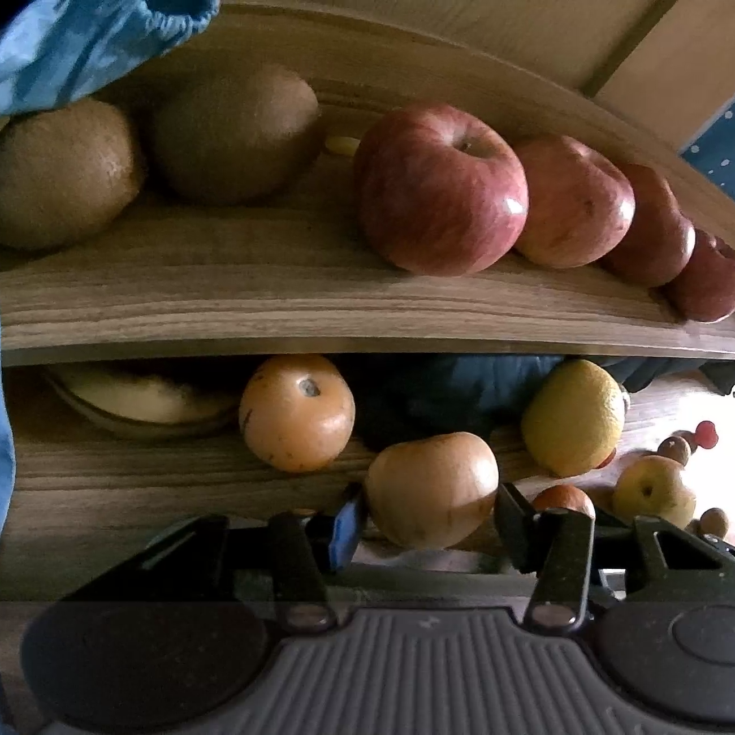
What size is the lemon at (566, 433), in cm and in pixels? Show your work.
Physical span ≈ 5.8 cm
Opposite edges: (544, 467), (607, 373)
Span in the image = √((607 - 544)² + (467 - 373)²) = 113 px
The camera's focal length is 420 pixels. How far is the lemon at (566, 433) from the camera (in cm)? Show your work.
Distance from the camera = focal length × physical span / span in the image = 420 × 5.8 / 113 = 21.6 cm
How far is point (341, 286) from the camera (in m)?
0.141
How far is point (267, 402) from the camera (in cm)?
14.6
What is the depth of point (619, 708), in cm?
3.8
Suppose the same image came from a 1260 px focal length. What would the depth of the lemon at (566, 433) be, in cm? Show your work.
Distance from the camera = focal length × physical span / span in the image = 1260 × 5.8 / 113 = 64.7 cm
